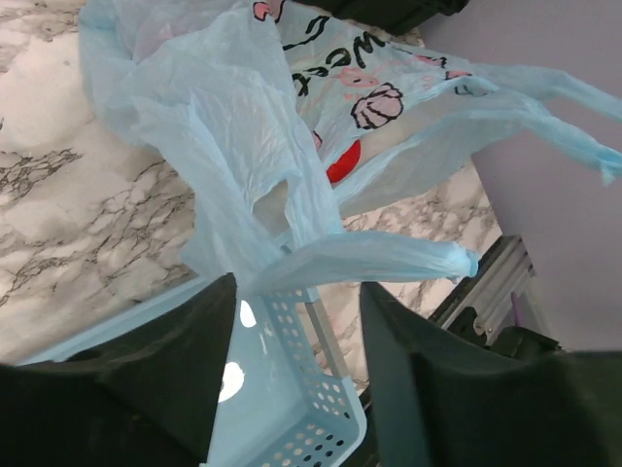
[INFO] side shift to align with the bag at <236, 111>: 4.0 cm left
[INFO] the bag at <236, 111> distance along gripper axis: 12.3 cm
